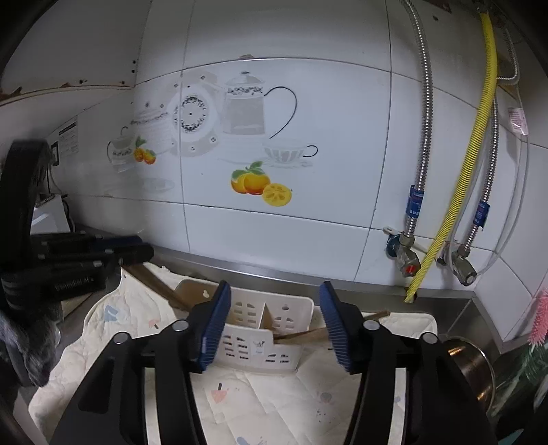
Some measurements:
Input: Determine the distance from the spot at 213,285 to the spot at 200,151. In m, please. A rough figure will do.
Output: 0.22 m
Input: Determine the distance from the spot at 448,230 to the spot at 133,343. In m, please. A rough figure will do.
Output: 0.39 m
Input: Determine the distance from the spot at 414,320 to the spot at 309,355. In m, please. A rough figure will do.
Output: 0.22 m
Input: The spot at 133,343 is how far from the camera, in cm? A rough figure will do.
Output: 6 cm
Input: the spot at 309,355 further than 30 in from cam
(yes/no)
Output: no
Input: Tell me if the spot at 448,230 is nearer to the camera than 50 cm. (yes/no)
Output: yes
